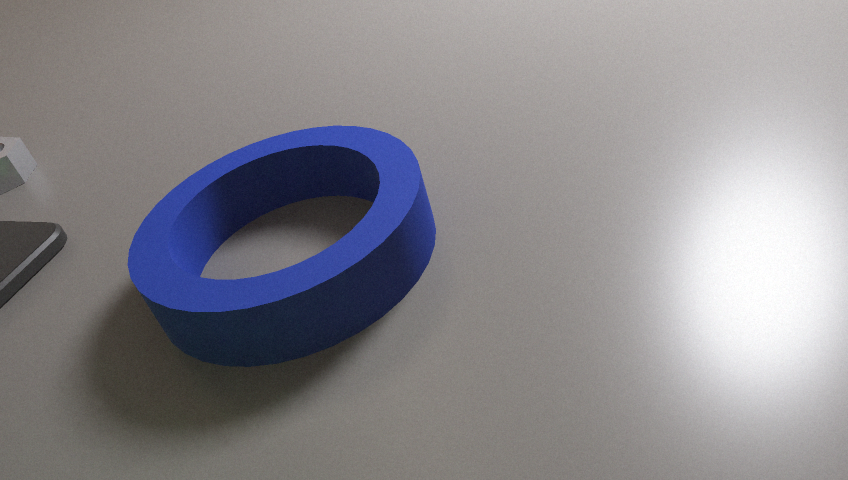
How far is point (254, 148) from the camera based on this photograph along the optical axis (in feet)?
0.946

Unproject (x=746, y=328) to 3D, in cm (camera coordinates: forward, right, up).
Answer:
(19.3, 8.6, -2.3)

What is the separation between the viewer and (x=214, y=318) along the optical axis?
214 mm

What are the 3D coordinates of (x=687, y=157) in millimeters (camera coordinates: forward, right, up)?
(257, 93, 29)

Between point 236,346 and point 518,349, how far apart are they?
0.279 feet

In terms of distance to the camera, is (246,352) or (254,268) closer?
(246,352)

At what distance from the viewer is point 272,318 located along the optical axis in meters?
0.213

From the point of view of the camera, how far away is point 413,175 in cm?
24.5

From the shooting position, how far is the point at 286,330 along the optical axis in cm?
21.6

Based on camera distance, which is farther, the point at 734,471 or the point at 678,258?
the point at 678,258

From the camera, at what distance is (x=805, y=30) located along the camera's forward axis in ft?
1.011

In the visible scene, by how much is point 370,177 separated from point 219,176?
5.8 centimetres

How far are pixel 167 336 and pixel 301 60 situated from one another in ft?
0.711

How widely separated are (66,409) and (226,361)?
0.054m

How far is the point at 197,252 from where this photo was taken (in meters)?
0.271

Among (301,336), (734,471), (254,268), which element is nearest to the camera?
(734,471)

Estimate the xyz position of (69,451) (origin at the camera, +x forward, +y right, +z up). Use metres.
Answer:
(0.215, -0.105, -0.063)

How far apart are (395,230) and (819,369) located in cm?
12.0

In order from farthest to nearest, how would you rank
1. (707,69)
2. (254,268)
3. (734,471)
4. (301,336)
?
(707,69) > (254,268) > (301,336) > (734,471)

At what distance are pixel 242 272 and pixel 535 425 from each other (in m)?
0.130

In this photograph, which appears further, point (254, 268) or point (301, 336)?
point (254, 268)

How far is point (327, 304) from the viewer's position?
0.707ft

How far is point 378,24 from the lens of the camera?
0.431m
